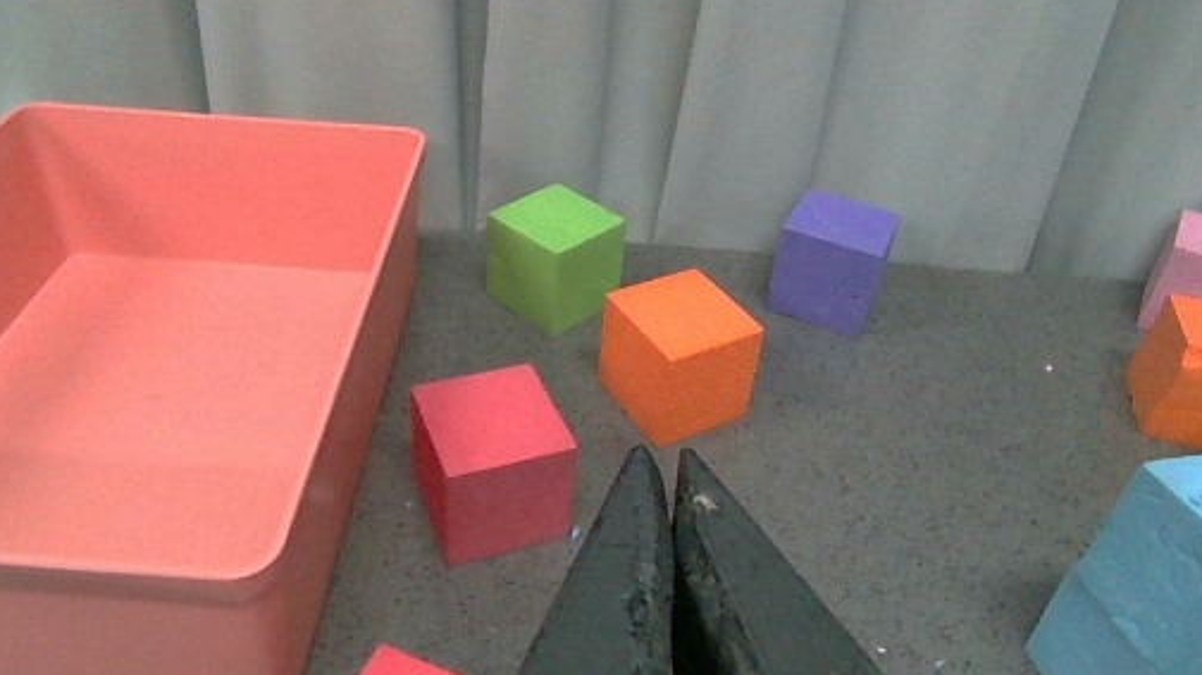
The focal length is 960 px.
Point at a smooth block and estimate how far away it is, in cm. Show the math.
Position in the image: (497, 451)
Opposite edges: (478, 373), (514, 550)
Size in the image = √((514 − 478)² + (550 − 373)²) = 181 px
Actual size ≈ 8.3 cm
Distance from the camera = focal length × actual size ÷ size in the image = 960 × 8.3 ÷ 181 = 44.0 cm
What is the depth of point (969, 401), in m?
0.555
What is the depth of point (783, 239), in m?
0.585
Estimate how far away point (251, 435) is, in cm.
49.3
